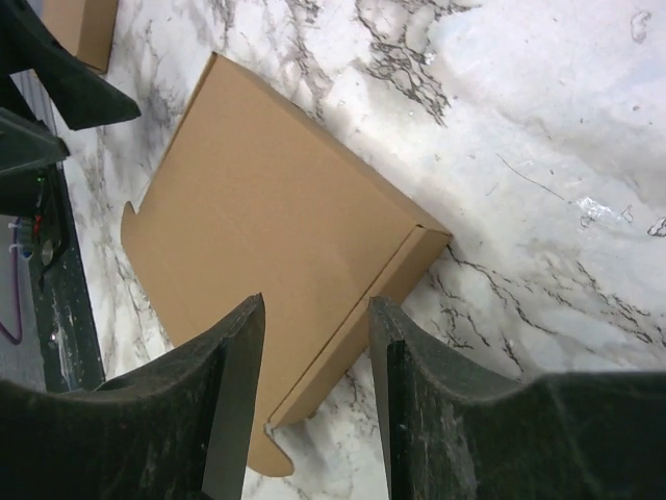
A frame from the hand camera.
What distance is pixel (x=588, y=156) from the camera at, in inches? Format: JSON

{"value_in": 6.4}

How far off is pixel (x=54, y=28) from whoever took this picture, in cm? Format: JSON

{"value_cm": 46.5}

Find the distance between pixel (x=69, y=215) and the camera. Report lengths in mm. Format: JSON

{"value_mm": 478}

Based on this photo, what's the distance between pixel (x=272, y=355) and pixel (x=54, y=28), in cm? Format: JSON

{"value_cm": 49.3}

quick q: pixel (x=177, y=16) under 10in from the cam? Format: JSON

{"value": false}

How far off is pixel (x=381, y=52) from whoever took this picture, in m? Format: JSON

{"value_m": 0.228}

